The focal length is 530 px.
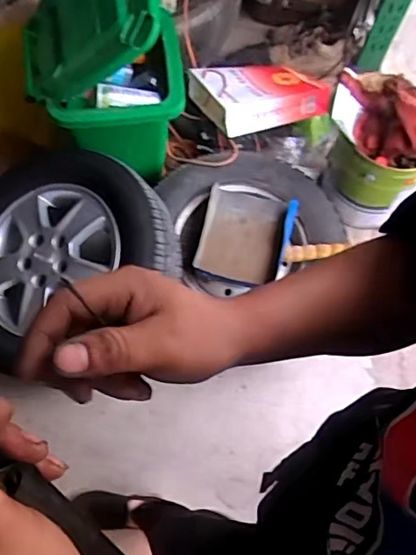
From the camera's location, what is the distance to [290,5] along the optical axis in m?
2.088

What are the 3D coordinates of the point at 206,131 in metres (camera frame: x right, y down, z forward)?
(-0.006, -0.480, 1.816)

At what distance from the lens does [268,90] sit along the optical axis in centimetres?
177.4

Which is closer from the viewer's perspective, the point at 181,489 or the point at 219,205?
the point at 181,489

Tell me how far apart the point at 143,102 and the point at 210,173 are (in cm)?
29.1

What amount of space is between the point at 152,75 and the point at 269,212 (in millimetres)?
502

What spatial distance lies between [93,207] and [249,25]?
3.843 feet

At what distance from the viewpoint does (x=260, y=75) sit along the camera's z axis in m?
1.898

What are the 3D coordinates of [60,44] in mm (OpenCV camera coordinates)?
(-358, -562, 1332)

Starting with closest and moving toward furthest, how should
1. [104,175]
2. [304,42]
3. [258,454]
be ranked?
1. [104,175]
2. [258,454]
3. [304,42]

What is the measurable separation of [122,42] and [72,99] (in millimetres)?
216

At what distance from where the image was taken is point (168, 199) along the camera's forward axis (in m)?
1.548

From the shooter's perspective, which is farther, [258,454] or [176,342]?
[258,454]

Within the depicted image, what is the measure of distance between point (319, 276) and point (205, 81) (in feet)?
5.167

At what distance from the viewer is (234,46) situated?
2124 mm

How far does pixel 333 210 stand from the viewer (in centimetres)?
165.0

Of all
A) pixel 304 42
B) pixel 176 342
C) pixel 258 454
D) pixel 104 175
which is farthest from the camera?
pixel 304 42

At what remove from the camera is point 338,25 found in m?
2.136

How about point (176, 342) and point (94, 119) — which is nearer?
point (176, 342)

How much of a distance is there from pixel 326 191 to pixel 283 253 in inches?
11.15

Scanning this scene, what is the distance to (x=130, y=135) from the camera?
1444mm

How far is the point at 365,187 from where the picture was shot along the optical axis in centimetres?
161.2

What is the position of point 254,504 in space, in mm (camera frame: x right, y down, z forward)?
(128, 629, 1427)
